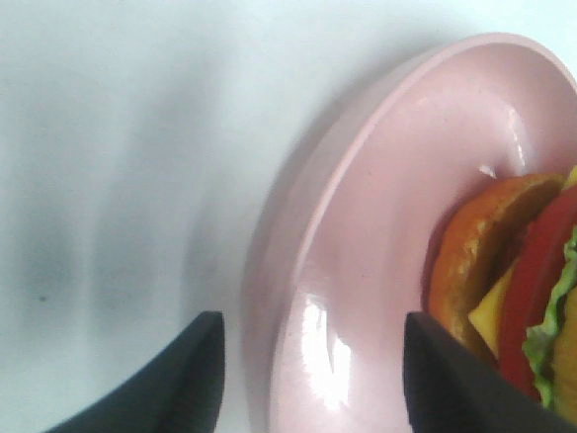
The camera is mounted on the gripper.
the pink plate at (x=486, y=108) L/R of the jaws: right
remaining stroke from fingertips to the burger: 4.6 centimeters
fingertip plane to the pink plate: 10.5 centimeters
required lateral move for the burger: right
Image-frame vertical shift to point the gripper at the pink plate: up
